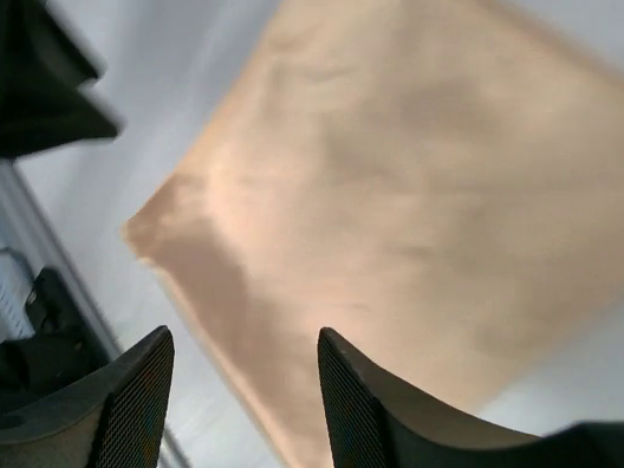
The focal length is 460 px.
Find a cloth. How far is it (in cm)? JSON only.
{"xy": [403, 182], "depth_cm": 24.3}
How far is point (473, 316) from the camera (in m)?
0.225
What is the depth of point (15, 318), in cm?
50.8
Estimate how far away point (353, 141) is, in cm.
25.8
